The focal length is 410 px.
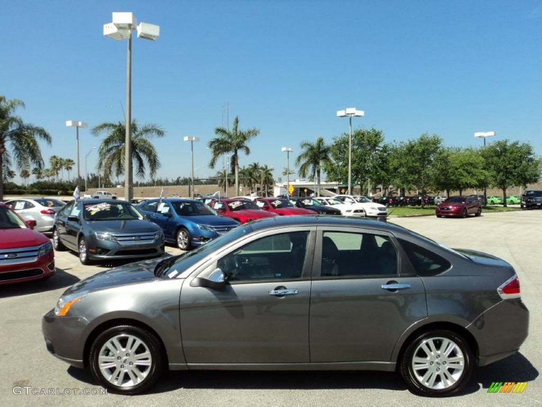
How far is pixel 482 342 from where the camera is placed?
11.7 ft

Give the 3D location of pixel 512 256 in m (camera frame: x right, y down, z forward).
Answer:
(6.73, 1.47, 11.49)

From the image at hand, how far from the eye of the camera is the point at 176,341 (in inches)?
137

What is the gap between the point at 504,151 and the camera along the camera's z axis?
44031 mm

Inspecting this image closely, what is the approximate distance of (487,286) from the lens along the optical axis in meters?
3.63

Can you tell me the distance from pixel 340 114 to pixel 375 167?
8.55 metres

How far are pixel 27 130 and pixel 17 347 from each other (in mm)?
28371

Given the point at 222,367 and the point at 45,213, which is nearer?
the point at 222,367

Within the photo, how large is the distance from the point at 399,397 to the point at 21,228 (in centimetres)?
710

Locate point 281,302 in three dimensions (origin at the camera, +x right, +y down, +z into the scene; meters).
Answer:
(0.09, 0.83, 3.47)

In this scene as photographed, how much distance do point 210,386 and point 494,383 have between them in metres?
2.64

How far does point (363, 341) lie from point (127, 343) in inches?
79.5

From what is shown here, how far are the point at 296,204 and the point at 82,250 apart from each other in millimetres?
17980

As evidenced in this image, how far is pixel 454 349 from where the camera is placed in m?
3.55

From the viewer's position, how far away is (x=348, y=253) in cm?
383

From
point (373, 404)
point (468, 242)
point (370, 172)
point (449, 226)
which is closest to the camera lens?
point (373, 404)

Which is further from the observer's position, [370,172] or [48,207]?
[370,172]

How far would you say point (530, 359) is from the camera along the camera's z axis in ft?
14.5

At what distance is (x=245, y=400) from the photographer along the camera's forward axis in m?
3.46

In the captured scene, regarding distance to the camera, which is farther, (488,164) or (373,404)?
(488,164)

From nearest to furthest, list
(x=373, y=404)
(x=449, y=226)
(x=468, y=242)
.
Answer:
(x=373, y=404)
(x=468, y=242)
(x=449, y=226)

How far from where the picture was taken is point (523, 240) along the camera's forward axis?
15.4 meters

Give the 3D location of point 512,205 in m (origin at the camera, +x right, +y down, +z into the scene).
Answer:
(33.49, 0.26, 57.03)
